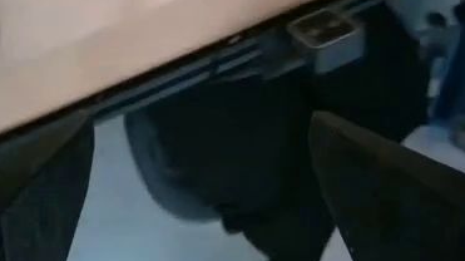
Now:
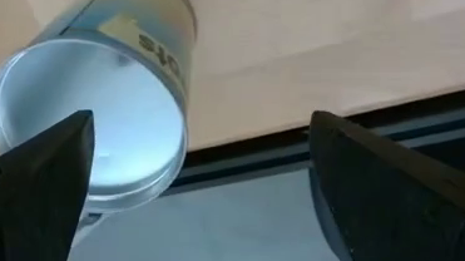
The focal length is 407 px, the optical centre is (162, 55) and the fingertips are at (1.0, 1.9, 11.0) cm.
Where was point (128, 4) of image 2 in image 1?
out of view
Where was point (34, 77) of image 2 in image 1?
out of view
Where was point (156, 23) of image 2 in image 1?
out of view
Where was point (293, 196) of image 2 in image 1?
[115, 142]
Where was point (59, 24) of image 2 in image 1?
out of view
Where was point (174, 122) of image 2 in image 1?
out of view
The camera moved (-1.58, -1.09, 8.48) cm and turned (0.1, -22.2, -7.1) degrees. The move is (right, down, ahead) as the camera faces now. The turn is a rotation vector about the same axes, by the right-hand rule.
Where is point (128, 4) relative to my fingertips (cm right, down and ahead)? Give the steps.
Same point in image 1: out of view, so can't triangulate
Depth by eye ≈ 15.6 cm
Right of the camera = (x − centre x) × depth ÷ focal length = (128 − 162) × 15.6 ÷ 407 = -1.3 cm
Down from the camera = (y − centre y) × depth ÷ focal length = (4 − 55) × 15.6 ÷ 407 = -2.0 cm
From the fingertips = (right, down, depth) − fingertips = (-1.3, -2.0, 15.6) − (1.0, 1.9, 11.0) = (-2.3, -3.9, 4.6) cm
Would the fingertips close on that exact spot? no
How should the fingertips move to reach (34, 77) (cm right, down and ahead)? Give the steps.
Same point in image 1: out of view, so can't triangulate
Depth by eye ≈ 12.9 cm
Right of the camera = (x − centre x) × depth ÷ focal length = (34 − 162) × 12.9 ÷ 407 = -4.1 cm
Down from the camera = (y − centre y) × depth ÷ focal length = (77 − 55) × 12.9 ÷ 407 = 0.7 cm
From the fingertips = (right, down, depth) − fingertips = (-4.1, 0.7, 12.9) − (1.0, 1.9, 11.0) = (-5.1, -1.2, 1.9) cm
Would the fingertips close on that exact spot? no
